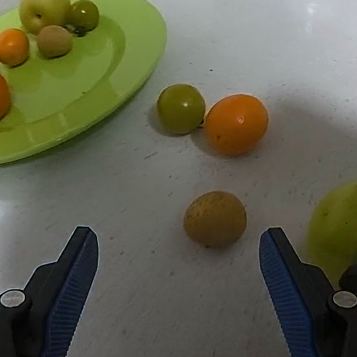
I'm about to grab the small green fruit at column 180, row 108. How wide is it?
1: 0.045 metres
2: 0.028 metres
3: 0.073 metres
2
